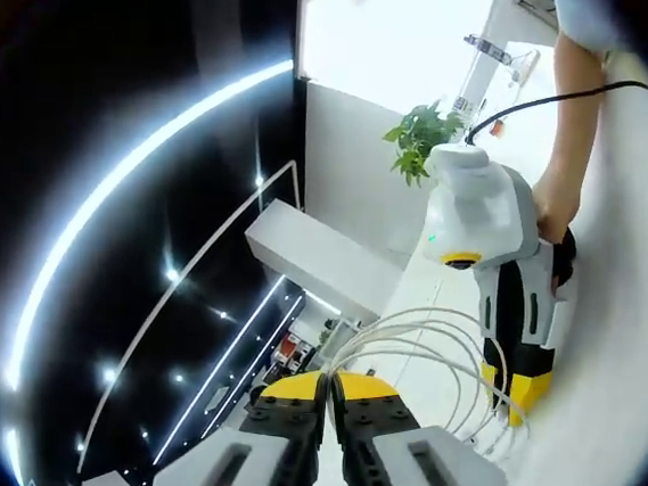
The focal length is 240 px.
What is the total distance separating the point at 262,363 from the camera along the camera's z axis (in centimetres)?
473.3

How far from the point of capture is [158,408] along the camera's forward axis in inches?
111.81

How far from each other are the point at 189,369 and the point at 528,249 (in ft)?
15.641

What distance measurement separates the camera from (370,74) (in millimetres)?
1918

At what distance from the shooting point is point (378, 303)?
2.823 m

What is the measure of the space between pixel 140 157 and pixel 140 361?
2.830m

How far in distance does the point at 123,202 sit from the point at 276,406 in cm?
239.0

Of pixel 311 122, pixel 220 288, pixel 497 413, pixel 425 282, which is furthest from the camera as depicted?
pixel 220 288

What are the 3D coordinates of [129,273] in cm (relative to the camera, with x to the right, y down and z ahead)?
(-206.2, 27.8, 191.3)

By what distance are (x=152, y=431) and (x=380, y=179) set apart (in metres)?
6.111

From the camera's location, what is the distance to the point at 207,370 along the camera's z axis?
3.917 meters

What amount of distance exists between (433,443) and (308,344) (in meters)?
5.085

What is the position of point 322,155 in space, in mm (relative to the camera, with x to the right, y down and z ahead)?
(-15, -1191, 3116)

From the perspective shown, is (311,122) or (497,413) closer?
(497,413)

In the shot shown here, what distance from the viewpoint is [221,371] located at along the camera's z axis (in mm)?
4192

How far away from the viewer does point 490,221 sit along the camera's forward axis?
0.380ft

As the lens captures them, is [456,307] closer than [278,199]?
Yes

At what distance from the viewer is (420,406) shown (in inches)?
10.07

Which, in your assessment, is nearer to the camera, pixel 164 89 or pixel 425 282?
pixel 425 282

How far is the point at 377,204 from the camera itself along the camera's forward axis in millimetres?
3201

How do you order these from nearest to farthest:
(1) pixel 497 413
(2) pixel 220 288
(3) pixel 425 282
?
(1) pixel 497 413 → (3) pixel 425 282 → (2) pixel 220 288

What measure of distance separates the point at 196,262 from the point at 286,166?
1.822 meters

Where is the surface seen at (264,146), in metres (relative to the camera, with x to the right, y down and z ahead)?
(-0.747, -1.241, 2.830)
